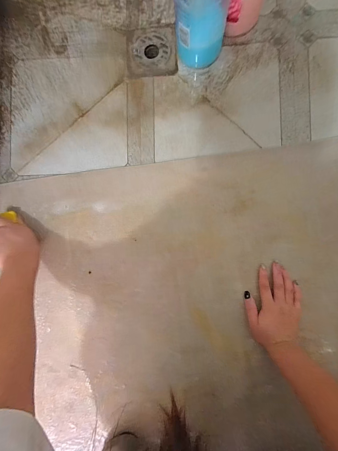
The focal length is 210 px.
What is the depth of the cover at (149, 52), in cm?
43.5
